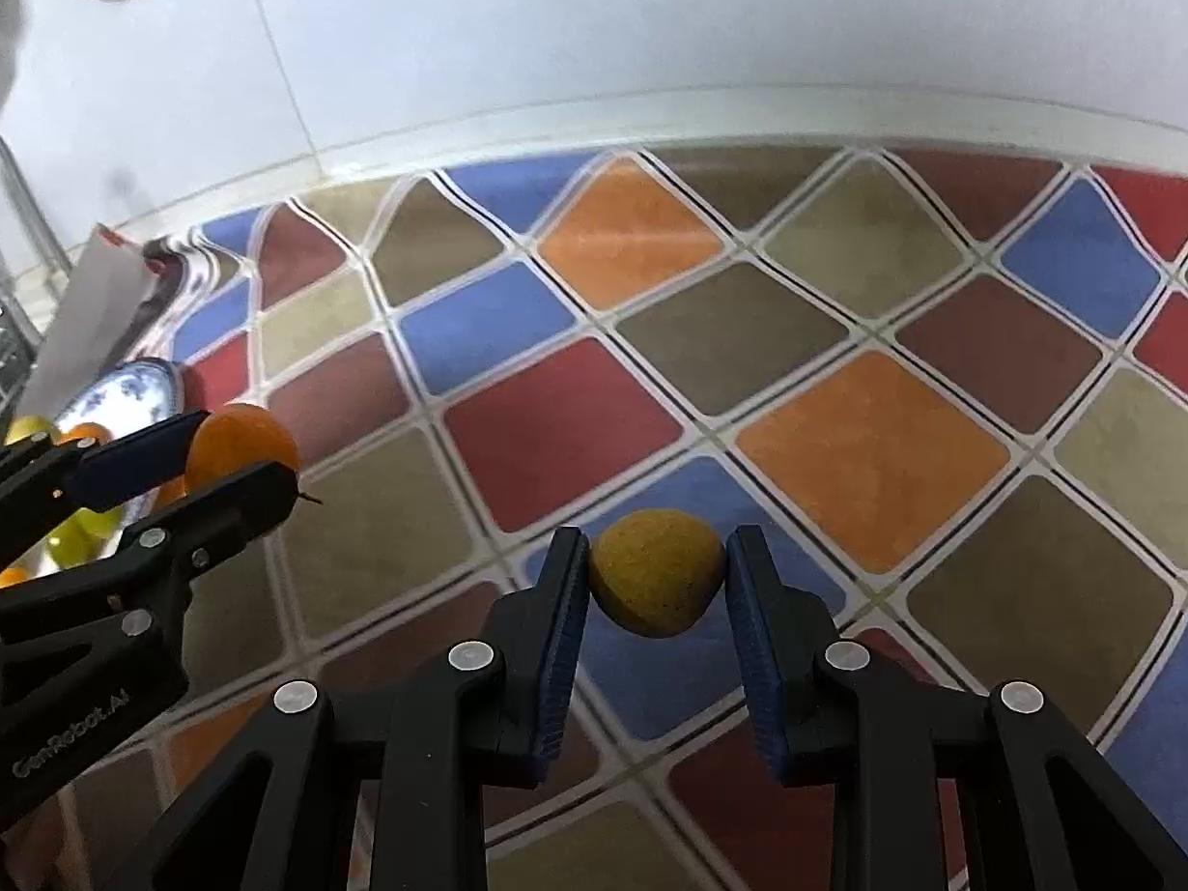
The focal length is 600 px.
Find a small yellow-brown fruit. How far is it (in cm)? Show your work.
Pixel: (656, 574)
Opposite edges: (657, 508), (657, 638)
Apparent size = 638 − 508 = 130 px
Actual size ≈ 2.5 cm
Distance from the camera = focal length × actual size / apparent size = 600 × 2.5 / 130 = 11.5 cm
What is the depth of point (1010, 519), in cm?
15.3
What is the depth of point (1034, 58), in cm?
21.2
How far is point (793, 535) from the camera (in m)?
0.163
